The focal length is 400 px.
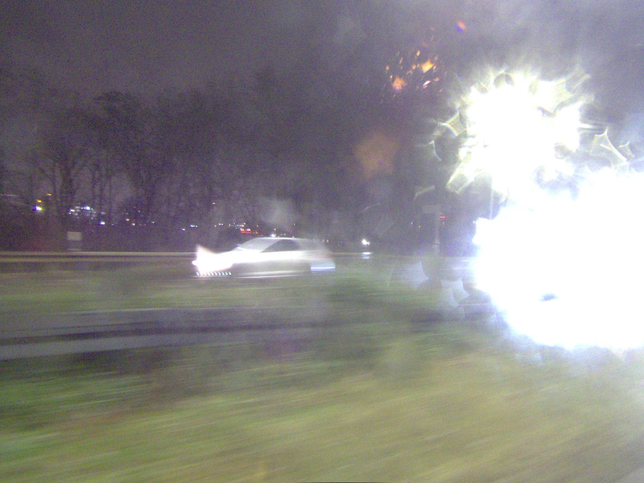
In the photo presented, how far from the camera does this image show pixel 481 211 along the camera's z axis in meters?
32.7

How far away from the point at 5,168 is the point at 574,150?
37.8 meters

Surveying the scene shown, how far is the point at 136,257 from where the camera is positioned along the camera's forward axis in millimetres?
13288

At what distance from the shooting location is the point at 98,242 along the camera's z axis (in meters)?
14.9

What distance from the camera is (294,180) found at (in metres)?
20.0

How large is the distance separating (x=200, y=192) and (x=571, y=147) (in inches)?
1307

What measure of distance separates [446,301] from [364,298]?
115 cm

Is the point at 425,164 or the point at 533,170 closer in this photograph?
the point at 425,164

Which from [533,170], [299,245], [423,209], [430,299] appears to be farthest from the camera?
[533,170]

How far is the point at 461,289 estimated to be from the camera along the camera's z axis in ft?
16.2

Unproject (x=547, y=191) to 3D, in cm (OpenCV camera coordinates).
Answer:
(393, -83, 668)

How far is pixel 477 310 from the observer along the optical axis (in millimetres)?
4537

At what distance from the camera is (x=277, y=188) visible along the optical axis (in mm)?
20231

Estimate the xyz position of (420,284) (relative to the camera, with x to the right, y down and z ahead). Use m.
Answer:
(1.24, 0.52, 4.89)

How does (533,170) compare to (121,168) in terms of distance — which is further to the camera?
(121,168)

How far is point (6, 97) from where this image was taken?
1.52m

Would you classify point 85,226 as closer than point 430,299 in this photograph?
No

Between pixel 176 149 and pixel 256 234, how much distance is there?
10694mm

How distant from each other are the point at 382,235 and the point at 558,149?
2666cm

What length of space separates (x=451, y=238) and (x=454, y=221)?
1.80 m

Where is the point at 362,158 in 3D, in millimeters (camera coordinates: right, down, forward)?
(2014, -3931, 19449)

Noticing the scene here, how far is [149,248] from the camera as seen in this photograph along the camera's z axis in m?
15.8

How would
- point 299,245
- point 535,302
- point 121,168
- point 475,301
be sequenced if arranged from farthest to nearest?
1. point 121,168
2. point 299,245
3. point 535,302
4. point 475,301
